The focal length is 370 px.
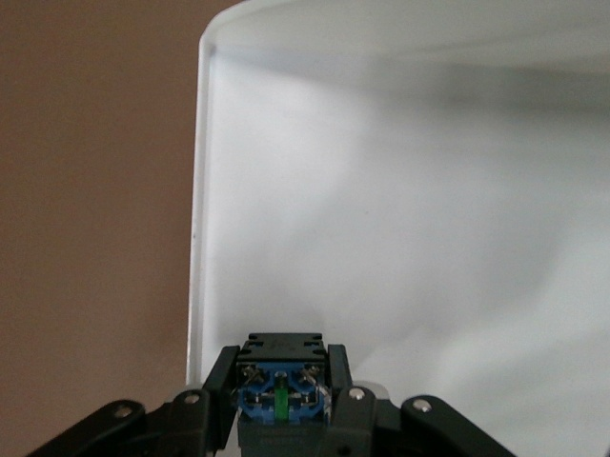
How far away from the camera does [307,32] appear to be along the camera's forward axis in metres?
0.14

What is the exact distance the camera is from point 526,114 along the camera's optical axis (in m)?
0.15

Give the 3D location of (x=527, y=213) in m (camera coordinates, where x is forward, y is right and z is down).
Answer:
(0.151, 0.091, -0.007)

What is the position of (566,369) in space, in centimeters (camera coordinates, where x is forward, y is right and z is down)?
(15.4, 11.0, 5.9)

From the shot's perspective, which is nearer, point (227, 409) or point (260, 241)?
point (227, 409)

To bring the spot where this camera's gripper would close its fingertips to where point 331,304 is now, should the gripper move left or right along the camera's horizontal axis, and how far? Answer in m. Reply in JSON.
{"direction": "right", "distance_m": 0.021}

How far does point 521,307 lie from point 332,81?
0.12 meters

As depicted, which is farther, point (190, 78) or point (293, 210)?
point (190, 78)

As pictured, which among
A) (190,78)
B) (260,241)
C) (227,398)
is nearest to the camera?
(227,398)

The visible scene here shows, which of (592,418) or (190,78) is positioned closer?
(592,418)

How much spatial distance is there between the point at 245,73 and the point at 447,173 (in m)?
0.09

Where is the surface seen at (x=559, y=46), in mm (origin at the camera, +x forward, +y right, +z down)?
(141, 98, -71)

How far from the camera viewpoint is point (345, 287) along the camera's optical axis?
6.15 inches

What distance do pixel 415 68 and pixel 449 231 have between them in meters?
0.07

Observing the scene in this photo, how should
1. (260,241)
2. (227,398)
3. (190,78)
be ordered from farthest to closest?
(190,78) → (260,241) → (227,398)

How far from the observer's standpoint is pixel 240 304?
6.26 inches

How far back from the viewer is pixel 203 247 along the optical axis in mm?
152

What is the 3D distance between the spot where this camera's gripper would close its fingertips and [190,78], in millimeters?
208

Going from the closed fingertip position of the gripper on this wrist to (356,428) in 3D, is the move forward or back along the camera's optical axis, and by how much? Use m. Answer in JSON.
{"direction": "back", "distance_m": 0.070}

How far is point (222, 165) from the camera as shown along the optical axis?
0.493 feet

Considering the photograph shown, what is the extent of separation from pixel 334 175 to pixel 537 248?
0.295 feet

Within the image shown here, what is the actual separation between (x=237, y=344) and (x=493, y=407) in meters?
0.11

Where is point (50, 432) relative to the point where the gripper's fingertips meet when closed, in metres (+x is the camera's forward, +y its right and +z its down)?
(0.119, -0.188, 0.097)

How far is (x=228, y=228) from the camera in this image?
15.3cm

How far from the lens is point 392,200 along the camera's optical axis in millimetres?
152

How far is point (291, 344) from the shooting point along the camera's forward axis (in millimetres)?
150

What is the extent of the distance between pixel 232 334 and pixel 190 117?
0.17 metres
